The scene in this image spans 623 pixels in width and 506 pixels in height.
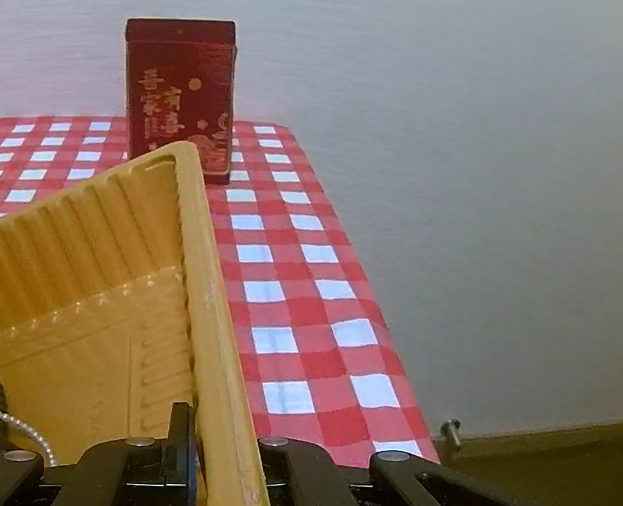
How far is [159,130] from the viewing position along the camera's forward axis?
1.685 ft

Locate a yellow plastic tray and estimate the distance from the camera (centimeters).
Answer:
[87,291], 28.4 centimeters

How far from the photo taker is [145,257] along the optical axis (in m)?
0.286

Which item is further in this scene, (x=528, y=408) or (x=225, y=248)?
(x=528, y=408)

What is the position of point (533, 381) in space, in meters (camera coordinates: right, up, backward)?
(0.515, -0.279, -1.162)

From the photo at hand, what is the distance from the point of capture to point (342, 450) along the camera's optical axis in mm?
279

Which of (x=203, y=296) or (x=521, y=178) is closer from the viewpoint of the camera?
(x=203, y=296)

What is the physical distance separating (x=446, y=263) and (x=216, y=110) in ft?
1.857

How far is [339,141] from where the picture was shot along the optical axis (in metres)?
0.804

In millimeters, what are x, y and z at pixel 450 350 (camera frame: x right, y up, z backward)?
(280, -187, -1057)

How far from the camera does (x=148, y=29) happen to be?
46.1 centimetres

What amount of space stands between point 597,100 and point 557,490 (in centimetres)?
92.8

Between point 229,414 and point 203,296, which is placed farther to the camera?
point 203,296

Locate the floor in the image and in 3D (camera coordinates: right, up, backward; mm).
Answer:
(535,460), at (606, -520, -1284)

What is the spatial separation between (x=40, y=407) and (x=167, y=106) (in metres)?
0.357

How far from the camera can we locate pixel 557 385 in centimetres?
118.9

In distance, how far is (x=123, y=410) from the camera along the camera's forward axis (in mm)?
203

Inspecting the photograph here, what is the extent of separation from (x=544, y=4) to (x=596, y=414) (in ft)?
3.422

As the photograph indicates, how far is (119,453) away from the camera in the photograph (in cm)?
9.0
